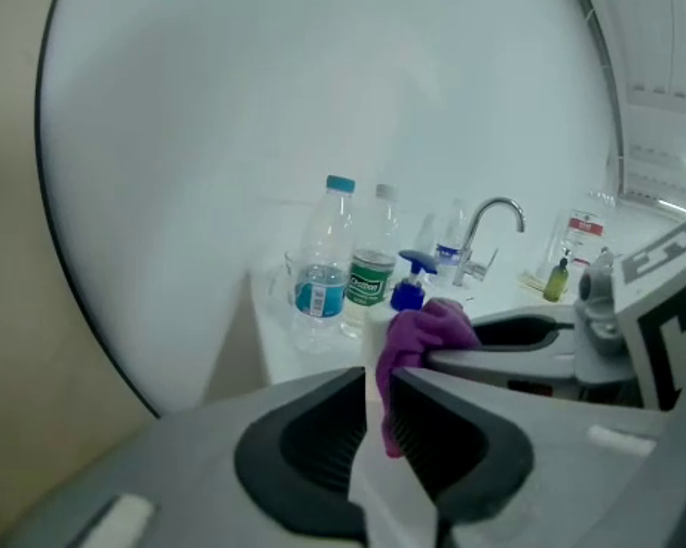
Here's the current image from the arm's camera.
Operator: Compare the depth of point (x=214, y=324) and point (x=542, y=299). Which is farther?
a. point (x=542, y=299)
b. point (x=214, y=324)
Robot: a
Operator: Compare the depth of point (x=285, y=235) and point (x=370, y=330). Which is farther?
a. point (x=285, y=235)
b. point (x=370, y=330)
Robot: a
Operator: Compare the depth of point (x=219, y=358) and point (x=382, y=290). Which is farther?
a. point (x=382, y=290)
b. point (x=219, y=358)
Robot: b
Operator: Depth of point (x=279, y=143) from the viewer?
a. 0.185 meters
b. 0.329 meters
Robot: b
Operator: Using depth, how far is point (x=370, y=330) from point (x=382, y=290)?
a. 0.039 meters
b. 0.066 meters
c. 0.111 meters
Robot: c
